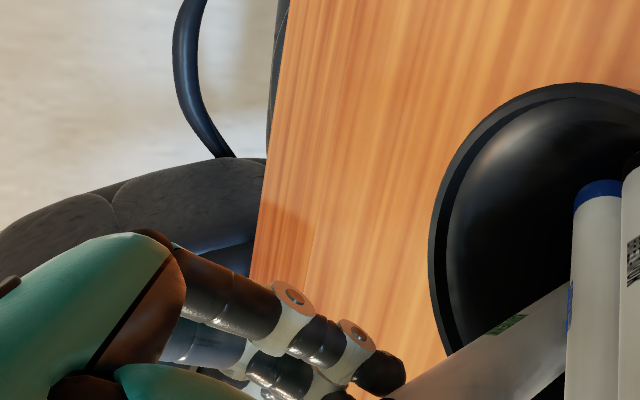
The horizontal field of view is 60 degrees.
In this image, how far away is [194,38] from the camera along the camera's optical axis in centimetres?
110.0

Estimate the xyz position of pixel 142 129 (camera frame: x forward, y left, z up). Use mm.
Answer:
(1653, 526, 209)

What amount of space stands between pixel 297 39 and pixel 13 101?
123.2 centimetres

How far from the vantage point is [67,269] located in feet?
0.230

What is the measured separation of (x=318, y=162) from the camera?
0.504 meters

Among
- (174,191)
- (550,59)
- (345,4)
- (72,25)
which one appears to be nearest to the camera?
(550,59)

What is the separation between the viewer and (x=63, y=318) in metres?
0.061

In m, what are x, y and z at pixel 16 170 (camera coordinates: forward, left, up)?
(1.554, 0.847, 0.082)

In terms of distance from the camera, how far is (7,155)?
1.528 metres

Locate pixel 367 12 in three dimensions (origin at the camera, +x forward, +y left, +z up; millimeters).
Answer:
(292, -25, 98)

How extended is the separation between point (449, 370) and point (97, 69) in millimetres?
1602

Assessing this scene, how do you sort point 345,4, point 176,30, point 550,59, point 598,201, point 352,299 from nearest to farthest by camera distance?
point 598,201, point 550,59, point 352,299, point 345,4, point 176,30

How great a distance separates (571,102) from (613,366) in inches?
2.19

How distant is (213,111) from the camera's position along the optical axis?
172.1 cm

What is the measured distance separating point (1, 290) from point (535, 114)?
4.51 inches

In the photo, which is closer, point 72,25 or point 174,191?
point 174,191

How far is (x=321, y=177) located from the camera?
0.499m

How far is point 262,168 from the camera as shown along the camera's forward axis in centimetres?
106.0

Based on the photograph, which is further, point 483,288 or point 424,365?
point 424,365

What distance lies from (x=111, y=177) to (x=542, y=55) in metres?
1.642

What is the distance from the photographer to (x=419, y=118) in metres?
0.254

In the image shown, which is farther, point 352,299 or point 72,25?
point 72,25

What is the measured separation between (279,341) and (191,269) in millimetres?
24
